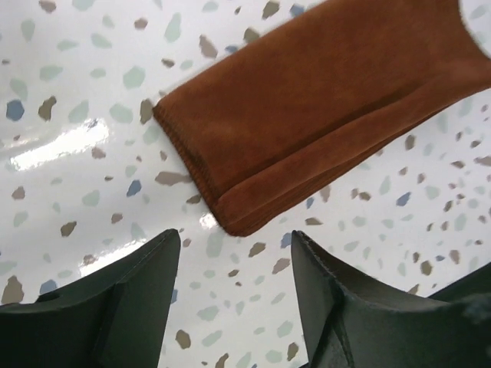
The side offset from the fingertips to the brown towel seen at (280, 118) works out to 3.5 centimeters right.
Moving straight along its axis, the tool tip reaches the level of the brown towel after 13.6 centimeters.
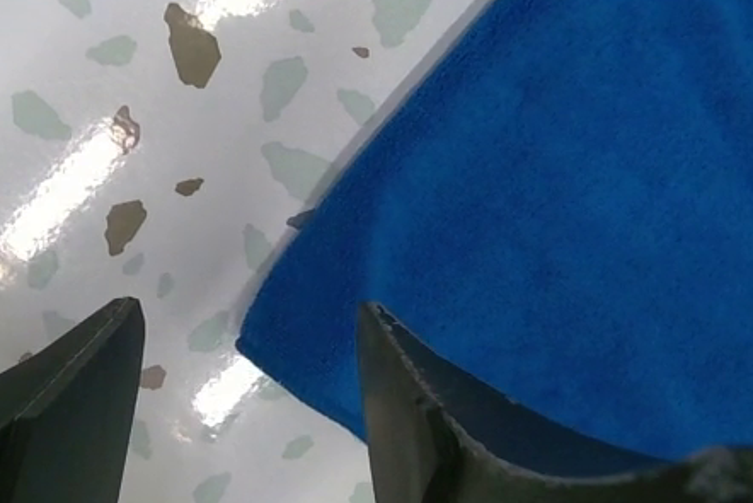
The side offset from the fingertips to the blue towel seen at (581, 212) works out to 10.4 centimeters right.
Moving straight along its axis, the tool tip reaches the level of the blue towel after 5.7 centimeters.
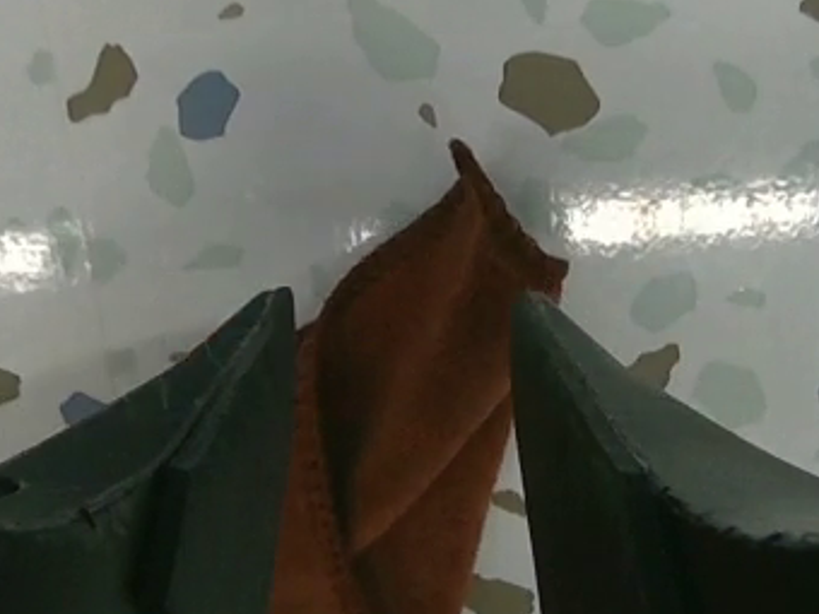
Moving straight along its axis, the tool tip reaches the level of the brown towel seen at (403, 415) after 1.3 centimeters.
